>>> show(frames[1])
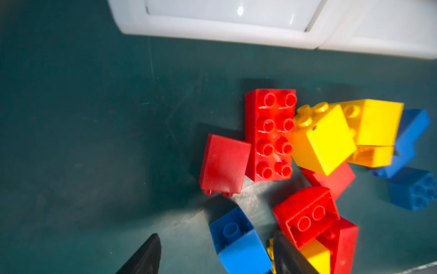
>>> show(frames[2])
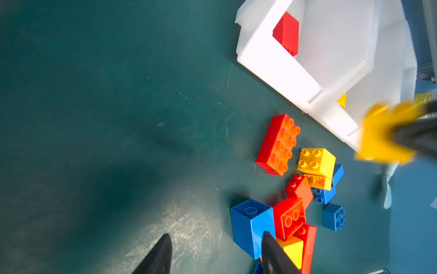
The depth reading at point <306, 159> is 0.220 meters.
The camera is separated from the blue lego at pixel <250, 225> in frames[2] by 0.139 meters.
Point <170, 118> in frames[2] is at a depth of 0.128 meters.
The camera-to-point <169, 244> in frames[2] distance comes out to 0.088 meters.
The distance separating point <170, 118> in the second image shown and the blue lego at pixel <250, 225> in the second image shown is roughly 0.113 meters.
